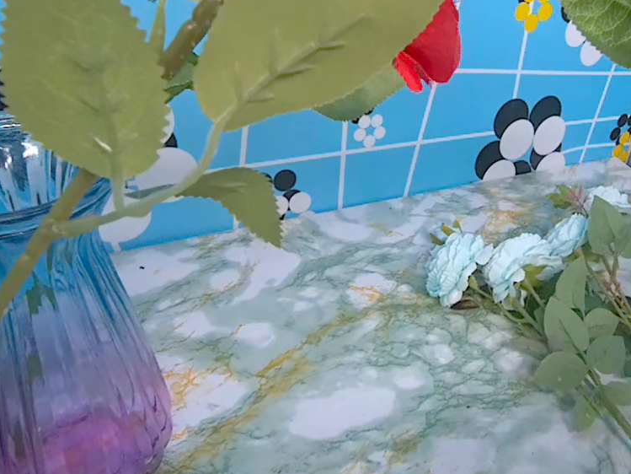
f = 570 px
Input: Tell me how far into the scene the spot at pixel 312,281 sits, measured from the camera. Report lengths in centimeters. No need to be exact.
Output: around 58cm
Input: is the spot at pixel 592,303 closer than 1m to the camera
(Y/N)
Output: Y
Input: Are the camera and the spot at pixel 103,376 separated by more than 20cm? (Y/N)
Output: Y
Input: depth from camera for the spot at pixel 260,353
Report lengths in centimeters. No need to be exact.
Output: around 51cm
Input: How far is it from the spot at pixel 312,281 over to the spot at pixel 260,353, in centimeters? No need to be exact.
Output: around 10cm
